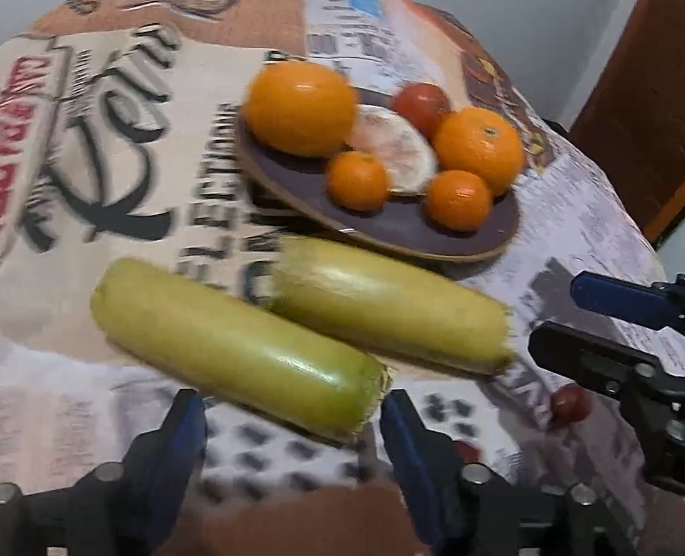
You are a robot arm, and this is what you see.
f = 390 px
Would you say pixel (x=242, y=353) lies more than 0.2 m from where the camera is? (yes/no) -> no
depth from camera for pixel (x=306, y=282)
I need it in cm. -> Somewhere near 14.6 cm.
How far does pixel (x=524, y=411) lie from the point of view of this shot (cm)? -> About 16.1 cm from the camera.
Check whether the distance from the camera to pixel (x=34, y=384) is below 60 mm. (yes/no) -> no
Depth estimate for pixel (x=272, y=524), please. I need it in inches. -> The camera is 4.3 in from pixel (x=272, y=524).
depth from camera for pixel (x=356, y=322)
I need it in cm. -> That's 14.9 cm.
